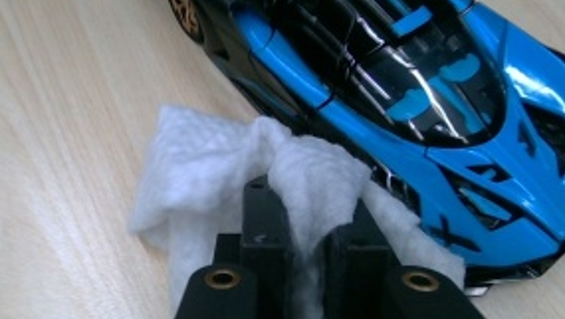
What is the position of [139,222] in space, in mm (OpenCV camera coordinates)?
(-36, 16, 106)

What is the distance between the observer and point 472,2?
4.93 inches

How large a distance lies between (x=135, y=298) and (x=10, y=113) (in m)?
0.070

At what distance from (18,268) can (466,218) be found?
0.363 feet

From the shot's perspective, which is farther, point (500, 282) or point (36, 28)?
point (36, 28)

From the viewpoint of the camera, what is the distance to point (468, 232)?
10.1 centimetres

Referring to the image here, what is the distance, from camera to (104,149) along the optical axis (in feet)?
0.399

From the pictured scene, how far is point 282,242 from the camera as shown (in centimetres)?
6.7

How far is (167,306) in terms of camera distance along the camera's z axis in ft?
0.332

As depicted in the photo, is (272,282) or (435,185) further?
(435,185)

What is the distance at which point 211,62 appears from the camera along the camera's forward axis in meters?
0.141

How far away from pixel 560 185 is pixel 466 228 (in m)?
0.026

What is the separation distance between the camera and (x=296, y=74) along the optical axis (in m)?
0.112

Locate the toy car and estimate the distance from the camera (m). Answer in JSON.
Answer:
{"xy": [387, 80], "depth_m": 0.109}

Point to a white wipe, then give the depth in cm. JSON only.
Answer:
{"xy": [230, 179], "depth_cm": 8.2}

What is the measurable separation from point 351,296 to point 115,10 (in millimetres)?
129

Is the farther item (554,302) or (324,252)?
(554,302)

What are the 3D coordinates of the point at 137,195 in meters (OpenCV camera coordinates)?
(-0.037, 0.009, 0.109)

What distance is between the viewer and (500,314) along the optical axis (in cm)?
11.0
